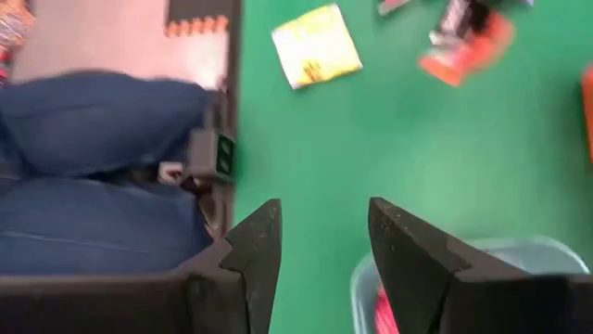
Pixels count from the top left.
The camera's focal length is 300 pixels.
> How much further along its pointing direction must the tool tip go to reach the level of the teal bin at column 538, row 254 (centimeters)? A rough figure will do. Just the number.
9
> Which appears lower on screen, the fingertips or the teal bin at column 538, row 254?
the teal bin at column 538, row 254
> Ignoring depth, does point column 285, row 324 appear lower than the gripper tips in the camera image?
yes
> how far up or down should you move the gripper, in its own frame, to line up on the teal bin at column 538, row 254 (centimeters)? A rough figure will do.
8 down
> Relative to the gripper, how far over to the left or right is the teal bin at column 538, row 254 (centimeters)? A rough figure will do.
17 right
